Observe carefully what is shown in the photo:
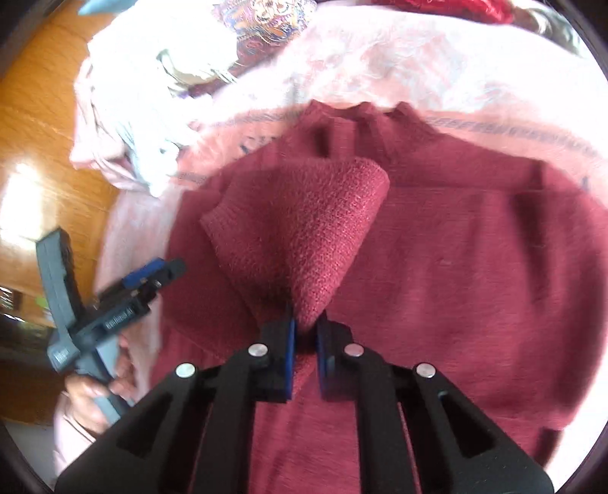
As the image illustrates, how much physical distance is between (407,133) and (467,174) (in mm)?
59

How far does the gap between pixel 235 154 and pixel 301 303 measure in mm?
251

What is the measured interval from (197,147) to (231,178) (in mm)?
182

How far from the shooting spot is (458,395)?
51mm

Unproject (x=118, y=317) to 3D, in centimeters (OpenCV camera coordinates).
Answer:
(-14.2, 5.2, 12.9)

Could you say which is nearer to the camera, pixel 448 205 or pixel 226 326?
pixel 448 205

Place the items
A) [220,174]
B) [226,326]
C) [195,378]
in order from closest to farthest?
[195,378] < [226,326] < [220,174]

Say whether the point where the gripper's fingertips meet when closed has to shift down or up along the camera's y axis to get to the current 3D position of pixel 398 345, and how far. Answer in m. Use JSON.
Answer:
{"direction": "down", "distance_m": 0.027}

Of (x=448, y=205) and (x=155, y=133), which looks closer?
(x=448, y=205)

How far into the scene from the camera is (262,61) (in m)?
0.35

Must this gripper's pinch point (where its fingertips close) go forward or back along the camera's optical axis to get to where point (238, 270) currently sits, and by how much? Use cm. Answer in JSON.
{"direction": "forward", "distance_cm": 3.3}

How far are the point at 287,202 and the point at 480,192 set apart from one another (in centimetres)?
13.0

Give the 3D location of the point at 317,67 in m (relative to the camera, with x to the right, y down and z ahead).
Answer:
(0.017, -0.269, 0.267)

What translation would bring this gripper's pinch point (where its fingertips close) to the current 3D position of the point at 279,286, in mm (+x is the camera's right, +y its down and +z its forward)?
(-18, -13, 14)

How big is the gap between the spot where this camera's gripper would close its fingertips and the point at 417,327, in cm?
7.3

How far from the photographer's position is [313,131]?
0.698ft

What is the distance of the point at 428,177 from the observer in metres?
0.14

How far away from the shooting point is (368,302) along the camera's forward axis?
15.4 centimetres

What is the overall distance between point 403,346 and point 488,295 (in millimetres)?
66

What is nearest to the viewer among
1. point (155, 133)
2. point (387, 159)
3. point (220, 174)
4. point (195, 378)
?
point (195, 378)

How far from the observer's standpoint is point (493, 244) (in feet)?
0.38

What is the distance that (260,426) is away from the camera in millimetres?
166

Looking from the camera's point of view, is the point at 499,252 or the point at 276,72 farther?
the point at 276,72

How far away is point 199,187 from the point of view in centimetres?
28.9

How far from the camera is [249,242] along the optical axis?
16.3 cm

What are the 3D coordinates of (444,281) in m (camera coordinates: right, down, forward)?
(0.089, 0.020, 0.130)

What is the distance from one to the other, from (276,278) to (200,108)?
1.467 feet
